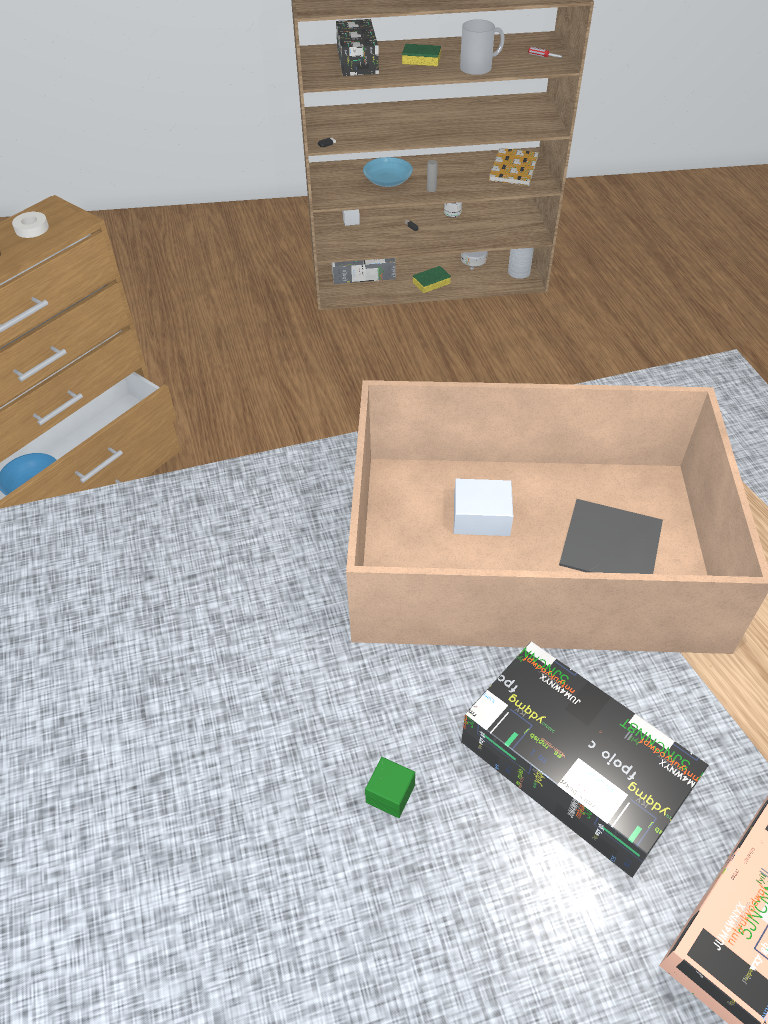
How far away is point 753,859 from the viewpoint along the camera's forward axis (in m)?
0.683

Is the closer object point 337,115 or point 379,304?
point 337,115

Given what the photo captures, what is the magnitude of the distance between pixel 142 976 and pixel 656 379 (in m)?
0.885

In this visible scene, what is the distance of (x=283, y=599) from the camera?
904 millimetres

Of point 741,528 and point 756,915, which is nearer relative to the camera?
point 756,915

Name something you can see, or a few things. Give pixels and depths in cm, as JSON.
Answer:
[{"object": "box", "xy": [483, 507], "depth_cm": 93.1}, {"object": "block", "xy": [390, 787], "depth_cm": 73.8}]

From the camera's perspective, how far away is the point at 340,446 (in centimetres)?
104.8

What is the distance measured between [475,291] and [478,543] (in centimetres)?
189.3

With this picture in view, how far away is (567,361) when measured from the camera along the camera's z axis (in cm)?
247.6

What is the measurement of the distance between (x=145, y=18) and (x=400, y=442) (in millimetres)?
2231

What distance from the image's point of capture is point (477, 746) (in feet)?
2.552

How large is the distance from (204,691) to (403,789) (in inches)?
8.82

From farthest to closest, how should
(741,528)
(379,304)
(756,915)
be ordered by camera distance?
1. (379,304)
2. (741,528)
3. (756,915)

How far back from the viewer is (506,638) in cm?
85.1

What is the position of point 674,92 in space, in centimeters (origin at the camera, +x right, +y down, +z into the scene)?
(99.2, -143.3, 294.0)

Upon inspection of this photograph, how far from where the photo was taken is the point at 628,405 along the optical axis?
0.947m

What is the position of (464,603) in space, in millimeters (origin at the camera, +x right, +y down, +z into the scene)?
(76, 86, 807)

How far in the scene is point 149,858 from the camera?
734 millimetres
